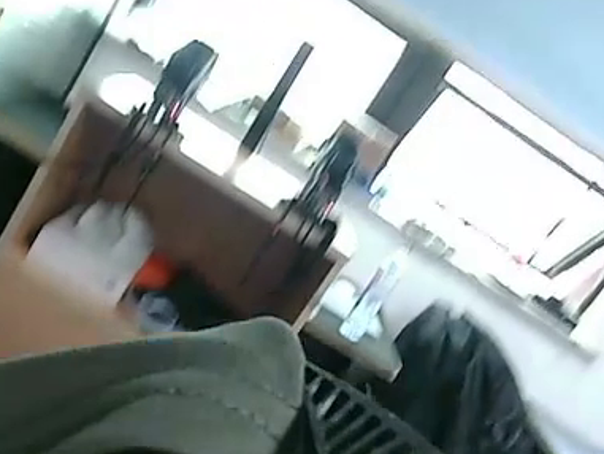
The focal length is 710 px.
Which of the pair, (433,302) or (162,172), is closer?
(162,172)

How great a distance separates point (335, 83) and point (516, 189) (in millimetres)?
696

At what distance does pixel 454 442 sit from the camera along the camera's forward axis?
6.227 feet

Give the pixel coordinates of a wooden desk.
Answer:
(213,229)

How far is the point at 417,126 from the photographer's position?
7.702 ft

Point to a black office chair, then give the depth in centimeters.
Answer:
(468, 364), 203.3 centimeters

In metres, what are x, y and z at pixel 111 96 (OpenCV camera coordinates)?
(-0.411, -0.282, 1.578)

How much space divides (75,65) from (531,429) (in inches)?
64.94

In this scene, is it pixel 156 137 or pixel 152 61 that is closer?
pixel 156 137

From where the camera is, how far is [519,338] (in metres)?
2.421

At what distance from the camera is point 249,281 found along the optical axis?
5.411ft

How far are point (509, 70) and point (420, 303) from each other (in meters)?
0.801

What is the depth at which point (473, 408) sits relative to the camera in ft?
6.470

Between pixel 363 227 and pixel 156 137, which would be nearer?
pixel 156 137

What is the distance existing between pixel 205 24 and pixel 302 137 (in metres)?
0.460

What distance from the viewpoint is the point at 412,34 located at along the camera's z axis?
2.239m

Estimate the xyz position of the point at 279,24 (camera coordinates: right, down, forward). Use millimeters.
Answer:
(-69, -631, 2285)

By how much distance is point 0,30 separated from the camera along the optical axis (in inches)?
64.39

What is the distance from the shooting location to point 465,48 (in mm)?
2231
